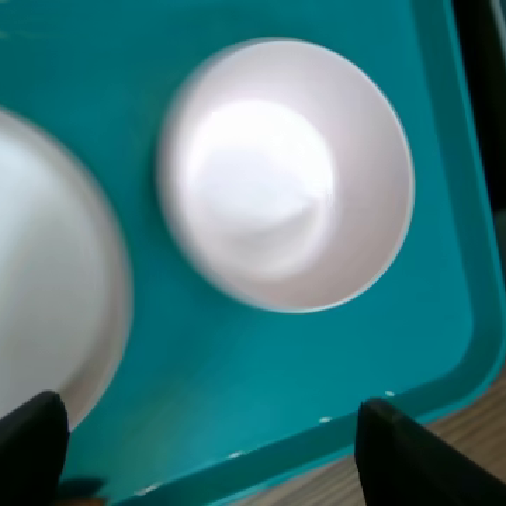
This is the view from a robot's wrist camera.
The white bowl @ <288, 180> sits 17 cm from the gripper's fingertips.
